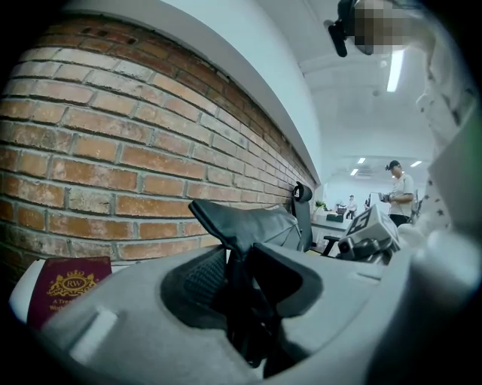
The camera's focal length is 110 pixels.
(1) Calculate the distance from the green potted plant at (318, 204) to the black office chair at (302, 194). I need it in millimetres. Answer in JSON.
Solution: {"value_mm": 755}
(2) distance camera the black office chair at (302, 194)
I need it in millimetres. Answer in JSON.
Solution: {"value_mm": 835}
